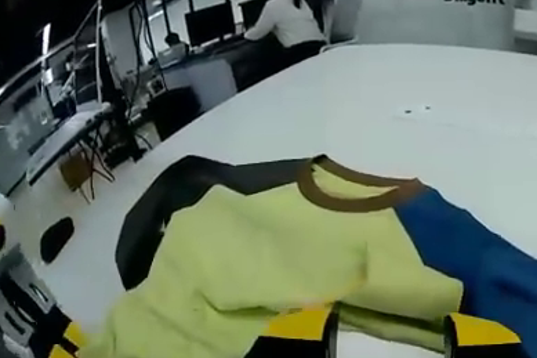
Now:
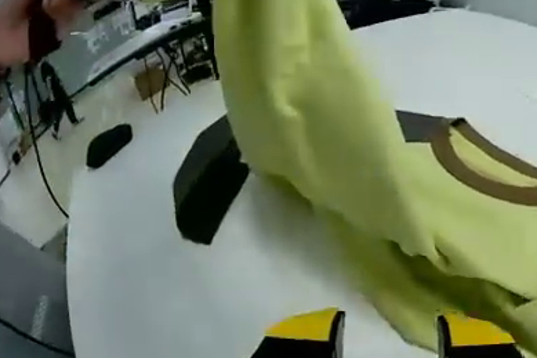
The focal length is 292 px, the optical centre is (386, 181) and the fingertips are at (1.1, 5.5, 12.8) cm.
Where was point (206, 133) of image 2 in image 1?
[132, 212]
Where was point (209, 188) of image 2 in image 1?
[143, 254]
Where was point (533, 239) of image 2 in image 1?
[380, 237]
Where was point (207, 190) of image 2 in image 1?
[143, 251]
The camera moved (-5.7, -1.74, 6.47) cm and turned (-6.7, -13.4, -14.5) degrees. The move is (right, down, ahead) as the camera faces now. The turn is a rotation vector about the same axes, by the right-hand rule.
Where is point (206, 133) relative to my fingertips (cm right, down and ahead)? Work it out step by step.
Same point in image 1: (132, 212)
Lens distortion: too large to triangulate
Depth by eye ≈ 26.0 cm
Right of the camera ≈ -18.8 cm
Down from the camera ≈ -5.1 cm
Offset = (right, down, depth) - fingertips = (-18.8, -5.1, 26.0) - (1.1, 5.5, 12.8) = (-19.9, -10.6, 13.2) cm
Between the fingers? no
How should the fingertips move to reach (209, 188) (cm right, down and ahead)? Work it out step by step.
Same point in image 1: (143, 254)
Lens distortion: too large to triangulate
Depth by eye ≈ 22.0 cm
Right of the camera ≈ -15.4 cm
Down from the camera ≈ 0.6 cm
Offset = (right, down, depth) - fingertips = (-15.4, 0.6, 22.0) - (1.1, 5.5, 12.8) = (-16.5, -4.9, 9.2) cm
Between the fingers? no
